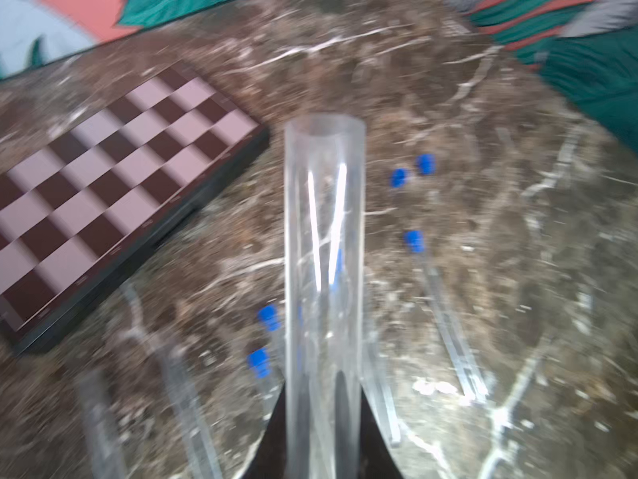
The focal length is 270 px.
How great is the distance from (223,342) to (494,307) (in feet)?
0.891

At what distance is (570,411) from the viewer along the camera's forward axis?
0.840 feet

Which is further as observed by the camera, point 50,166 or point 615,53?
point 615,53

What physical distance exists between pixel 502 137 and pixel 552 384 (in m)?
0.285

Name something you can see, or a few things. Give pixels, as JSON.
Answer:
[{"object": "clear test tube", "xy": [325, 248]}]

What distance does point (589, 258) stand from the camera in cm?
31.8

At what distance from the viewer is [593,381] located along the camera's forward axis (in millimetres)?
268

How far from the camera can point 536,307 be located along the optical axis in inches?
11.37

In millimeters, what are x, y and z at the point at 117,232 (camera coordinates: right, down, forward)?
(-179, -6, 236)

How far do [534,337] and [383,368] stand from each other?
16.3 cm

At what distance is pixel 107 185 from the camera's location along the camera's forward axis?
9.84 inches

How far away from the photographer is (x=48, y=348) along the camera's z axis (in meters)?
0.219

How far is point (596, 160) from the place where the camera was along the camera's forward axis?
14.75 inches

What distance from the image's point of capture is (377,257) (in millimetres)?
287

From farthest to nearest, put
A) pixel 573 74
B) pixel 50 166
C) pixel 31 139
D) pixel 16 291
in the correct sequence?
pixel 573 74
pixel 31 139
pixel 50 166
pixel 16 291

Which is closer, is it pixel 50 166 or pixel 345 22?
pixel 50 166

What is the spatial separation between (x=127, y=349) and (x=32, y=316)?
7.0 centimetres

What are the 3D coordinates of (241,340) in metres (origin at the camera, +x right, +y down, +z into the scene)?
(-0.070, 0.084, 0.244)
